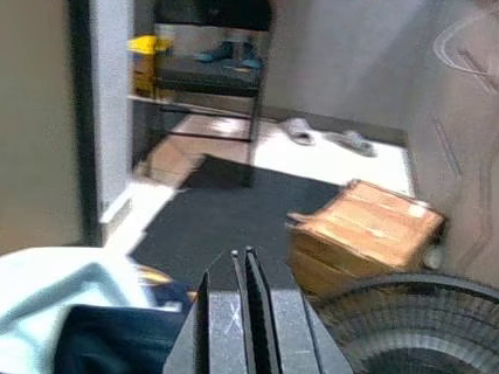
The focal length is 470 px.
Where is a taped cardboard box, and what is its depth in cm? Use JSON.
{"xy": [373, 230], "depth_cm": 115.3}
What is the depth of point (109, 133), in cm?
122.4
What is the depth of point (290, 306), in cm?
8.5
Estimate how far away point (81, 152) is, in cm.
114.9
